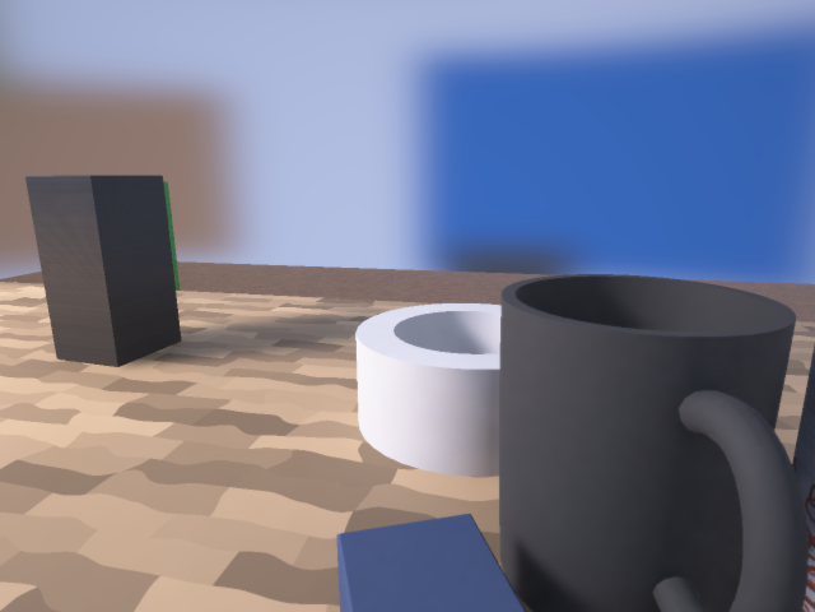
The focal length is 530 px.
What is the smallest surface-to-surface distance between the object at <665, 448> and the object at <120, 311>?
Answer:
28.1 centimetres.
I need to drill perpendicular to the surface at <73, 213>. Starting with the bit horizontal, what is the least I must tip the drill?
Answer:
0 deg.
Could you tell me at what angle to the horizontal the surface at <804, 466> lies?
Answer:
90 deg.
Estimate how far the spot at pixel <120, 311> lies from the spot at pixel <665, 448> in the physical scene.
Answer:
34.2 centimetres.
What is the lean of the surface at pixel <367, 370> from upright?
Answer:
0 deg.
